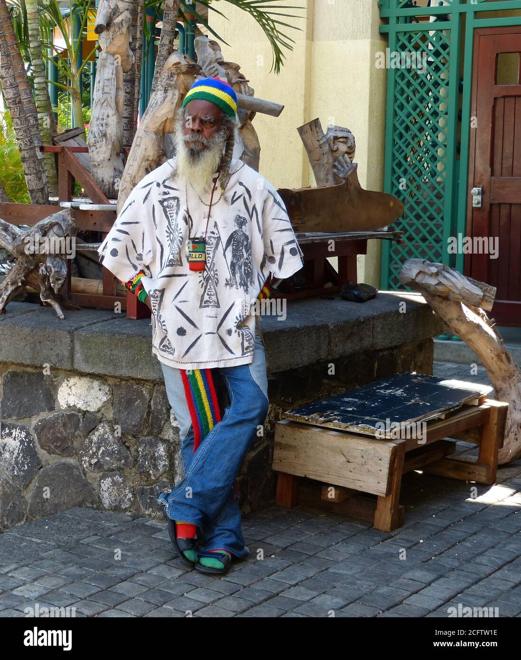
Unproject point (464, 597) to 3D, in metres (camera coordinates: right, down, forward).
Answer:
(0.78, 1.03, 3.51)

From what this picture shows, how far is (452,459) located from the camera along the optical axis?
16.2 feet

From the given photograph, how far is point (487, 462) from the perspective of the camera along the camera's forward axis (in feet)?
16.0

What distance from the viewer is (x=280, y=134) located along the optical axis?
880 centimetres

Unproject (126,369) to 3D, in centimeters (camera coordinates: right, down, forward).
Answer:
(-62, 18, 421)

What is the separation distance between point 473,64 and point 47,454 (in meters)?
5.40

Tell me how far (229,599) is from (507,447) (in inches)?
92.4

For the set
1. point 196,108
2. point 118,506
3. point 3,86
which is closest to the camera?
point 196,108

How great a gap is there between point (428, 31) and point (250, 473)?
209 inches

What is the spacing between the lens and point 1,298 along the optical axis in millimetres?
4758

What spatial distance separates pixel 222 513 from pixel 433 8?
19.0 feet

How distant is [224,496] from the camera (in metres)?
3.77

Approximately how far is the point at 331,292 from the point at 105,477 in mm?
1897

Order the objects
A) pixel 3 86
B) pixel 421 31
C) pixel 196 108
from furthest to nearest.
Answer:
1. pixel 421 31
2. pixel 3 86
3. pixel 196 108

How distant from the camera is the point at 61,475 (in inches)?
180

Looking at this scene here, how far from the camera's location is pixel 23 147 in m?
5.33

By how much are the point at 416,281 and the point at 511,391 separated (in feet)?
2.75

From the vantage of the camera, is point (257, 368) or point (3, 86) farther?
point (3, 86)

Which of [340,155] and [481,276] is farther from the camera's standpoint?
[481,276]

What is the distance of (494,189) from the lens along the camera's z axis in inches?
318

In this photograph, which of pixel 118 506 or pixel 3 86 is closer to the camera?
pixel 118 506

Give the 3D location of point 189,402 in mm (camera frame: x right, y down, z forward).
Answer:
(-295, 304, 3805)

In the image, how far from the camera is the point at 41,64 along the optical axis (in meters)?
5.86
